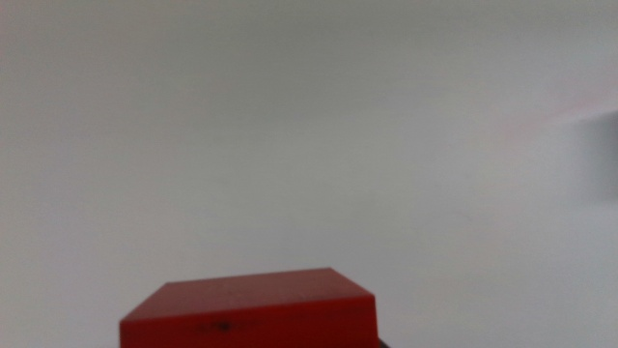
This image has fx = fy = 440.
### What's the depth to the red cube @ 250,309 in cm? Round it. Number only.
14

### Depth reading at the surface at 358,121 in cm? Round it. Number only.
22

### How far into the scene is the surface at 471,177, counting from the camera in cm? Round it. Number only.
22

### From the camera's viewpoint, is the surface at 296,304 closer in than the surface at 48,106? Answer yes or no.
yes

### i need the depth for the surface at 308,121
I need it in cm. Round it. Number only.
22

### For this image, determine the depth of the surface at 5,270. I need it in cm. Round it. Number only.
21

